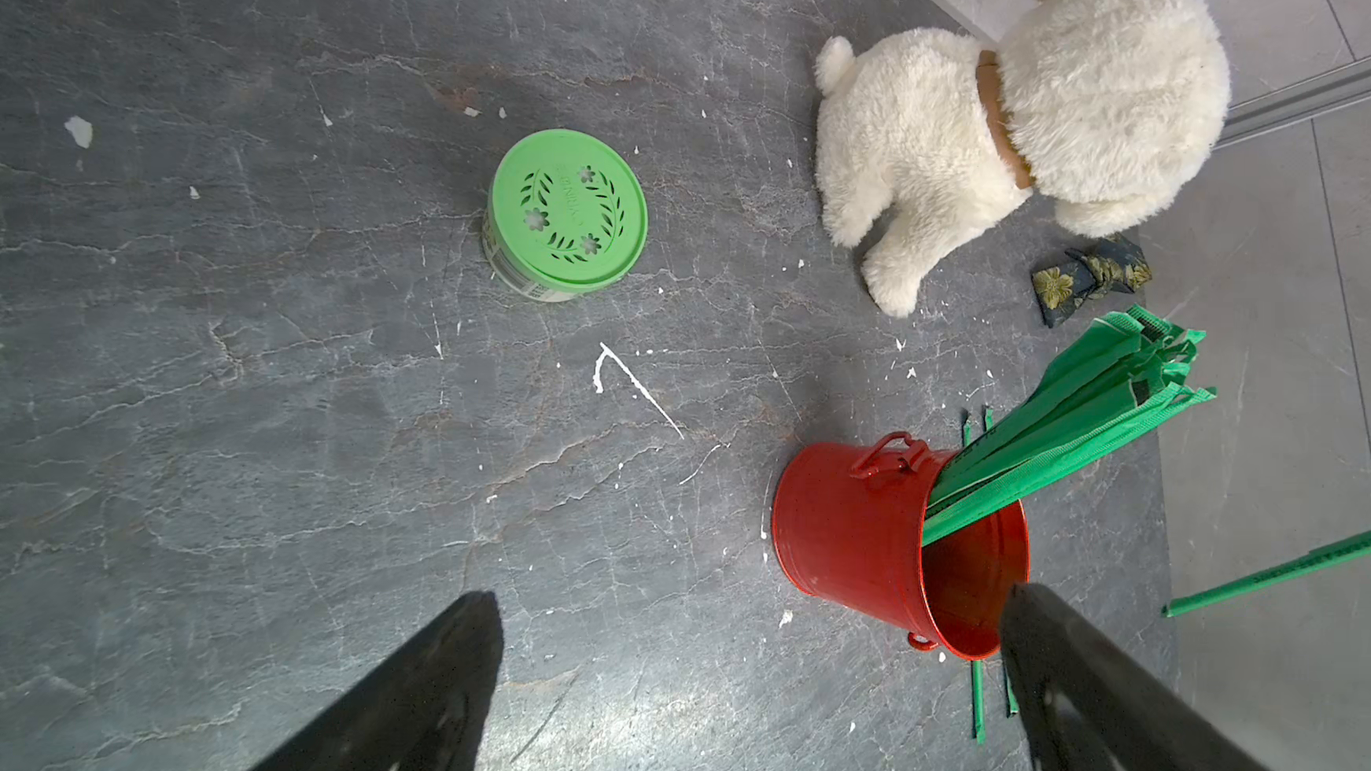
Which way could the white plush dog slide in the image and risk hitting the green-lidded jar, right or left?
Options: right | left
left
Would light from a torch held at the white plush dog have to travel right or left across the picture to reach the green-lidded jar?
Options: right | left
left
